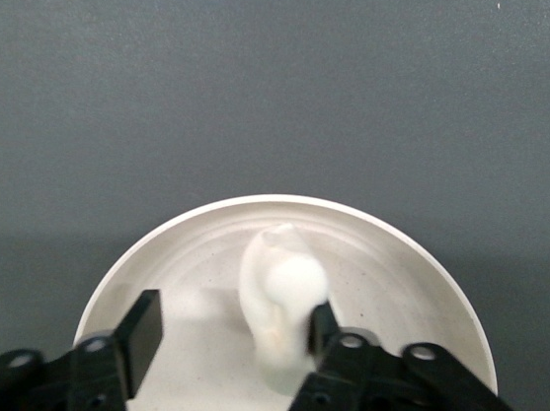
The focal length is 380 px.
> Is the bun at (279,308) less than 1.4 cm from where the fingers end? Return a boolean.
false
